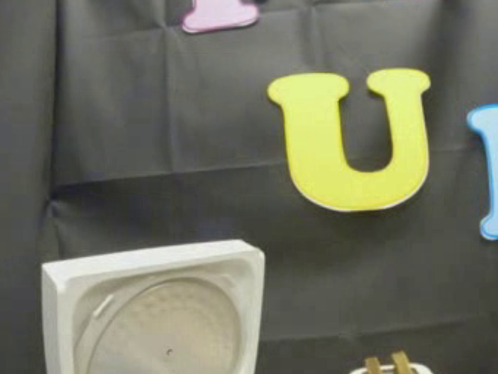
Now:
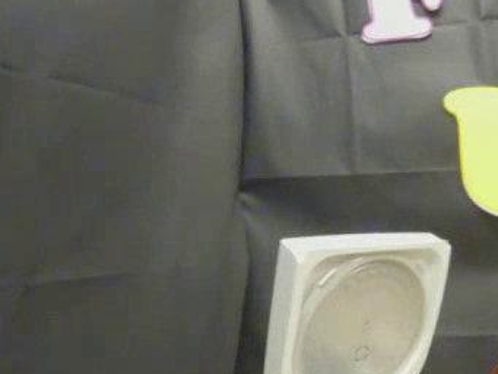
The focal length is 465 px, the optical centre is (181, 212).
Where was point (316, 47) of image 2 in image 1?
[132, 40]
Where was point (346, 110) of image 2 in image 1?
[161, 105]
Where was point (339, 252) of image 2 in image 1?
[119, 273]
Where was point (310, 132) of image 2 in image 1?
[124, 130]
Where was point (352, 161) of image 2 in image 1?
[168, 160]
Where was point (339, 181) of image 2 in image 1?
[155, 183]
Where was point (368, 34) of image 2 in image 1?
[189, 23]
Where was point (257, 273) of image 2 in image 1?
hidden
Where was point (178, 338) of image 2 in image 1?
out of view
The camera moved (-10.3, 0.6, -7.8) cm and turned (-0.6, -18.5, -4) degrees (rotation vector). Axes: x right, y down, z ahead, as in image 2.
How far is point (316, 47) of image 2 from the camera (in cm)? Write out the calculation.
In image 1: (132, 40)
Lens distortion: too large to triangulate
Depth ~ 116.4 cm
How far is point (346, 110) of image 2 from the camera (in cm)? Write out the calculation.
In image 1: (161, 105)
Lens distortion: too large to triangulate
Depth ~ 109.6 cm
